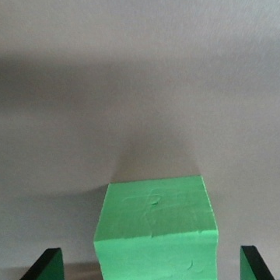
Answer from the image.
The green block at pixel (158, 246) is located 2.2 centimeters from the end effector's fingertips.
